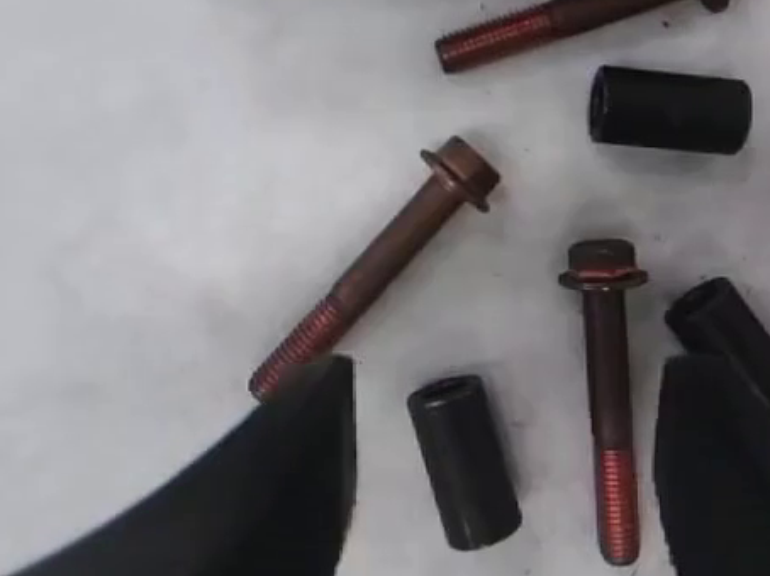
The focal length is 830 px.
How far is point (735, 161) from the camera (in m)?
0.20
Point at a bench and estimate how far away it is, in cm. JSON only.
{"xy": [124, 160], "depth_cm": 19.1}
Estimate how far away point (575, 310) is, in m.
0.20
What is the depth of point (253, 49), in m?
0.19
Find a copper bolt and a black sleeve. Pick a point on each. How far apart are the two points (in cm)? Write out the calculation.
Copper bolt: at (608, 398), depth: about 19.1 cm
Black sleeve: at (463, 459), depth: about 18.3 cm
Gap across the image: about 3.4 cm
Depth gap = 19.1 - 18.3 = 0.8 cm
Total distance = sqrt(gap across the image^2 + depth gap^2) = sqrt(3.4^2 + 0.8^2) = 3.5 cm
